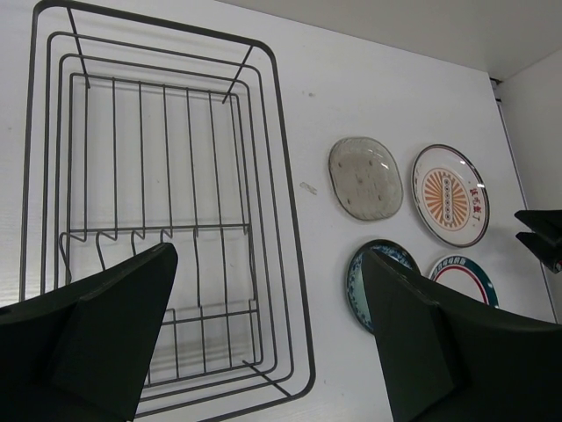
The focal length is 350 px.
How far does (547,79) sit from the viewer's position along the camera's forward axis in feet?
2.603

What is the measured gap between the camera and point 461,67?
794mm

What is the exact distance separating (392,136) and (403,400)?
1.973 feet

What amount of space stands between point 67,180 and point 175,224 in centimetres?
13.1

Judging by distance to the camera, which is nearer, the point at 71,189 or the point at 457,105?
the point at 71,189

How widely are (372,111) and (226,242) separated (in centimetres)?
37.5

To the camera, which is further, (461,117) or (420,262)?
(461,117)

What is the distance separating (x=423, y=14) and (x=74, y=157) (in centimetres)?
62.8

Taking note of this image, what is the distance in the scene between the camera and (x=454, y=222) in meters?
0.648

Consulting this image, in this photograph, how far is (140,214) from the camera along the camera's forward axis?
42.0cm

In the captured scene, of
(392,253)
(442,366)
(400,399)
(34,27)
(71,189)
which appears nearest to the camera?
(442,366)

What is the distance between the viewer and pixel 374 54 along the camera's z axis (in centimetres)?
67.6

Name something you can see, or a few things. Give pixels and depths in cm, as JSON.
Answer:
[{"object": "rack", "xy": [176, 228], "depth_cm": 42.9}]

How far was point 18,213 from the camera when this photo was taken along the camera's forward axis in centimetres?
36.8

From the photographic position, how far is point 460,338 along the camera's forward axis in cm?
6.7

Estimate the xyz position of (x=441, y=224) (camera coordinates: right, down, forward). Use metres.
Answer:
(0.295, 0.019, 0.633)

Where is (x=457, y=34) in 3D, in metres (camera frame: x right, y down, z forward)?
(0.358, -0.363, 0.691)

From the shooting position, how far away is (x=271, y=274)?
0.472m
